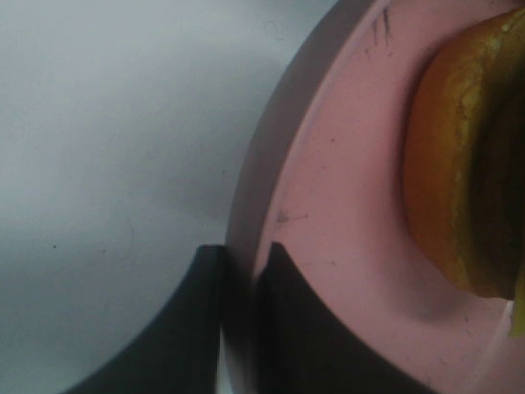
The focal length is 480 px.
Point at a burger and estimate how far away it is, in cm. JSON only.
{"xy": [467, 164], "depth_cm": 14.7}
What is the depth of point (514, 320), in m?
0.150
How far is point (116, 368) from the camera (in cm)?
6.7
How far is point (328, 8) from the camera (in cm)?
32.8
